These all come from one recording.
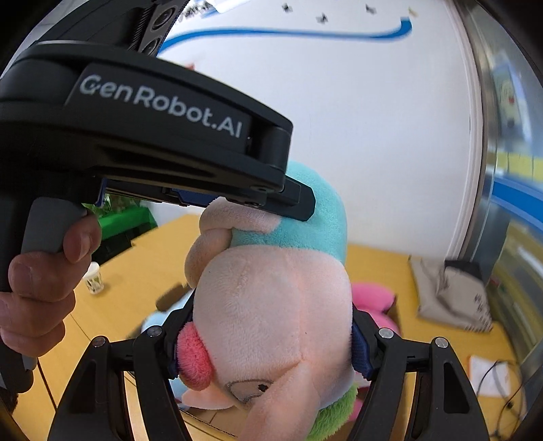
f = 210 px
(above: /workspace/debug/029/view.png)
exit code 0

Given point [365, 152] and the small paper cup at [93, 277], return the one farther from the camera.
point [365, 152]
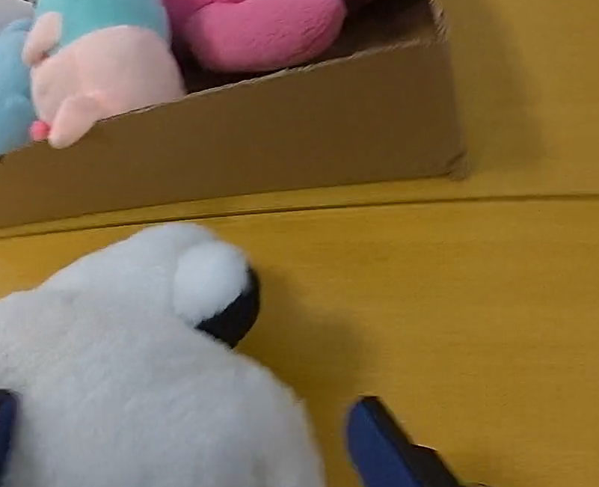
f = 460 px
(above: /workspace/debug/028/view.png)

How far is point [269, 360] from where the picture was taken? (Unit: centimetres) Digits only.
20.9
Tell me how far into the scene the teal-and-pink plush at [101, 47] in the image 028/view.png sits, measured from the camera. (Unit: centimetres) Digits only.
23.5
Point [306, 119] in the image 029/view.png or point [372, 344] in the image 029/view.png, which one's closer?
point [372, 344] in the image 029/view.png
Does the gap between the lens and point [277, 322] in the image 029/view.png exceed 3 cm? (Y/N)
Y
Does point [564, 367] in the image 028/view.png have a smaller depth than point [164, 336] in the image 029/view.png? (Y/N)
N
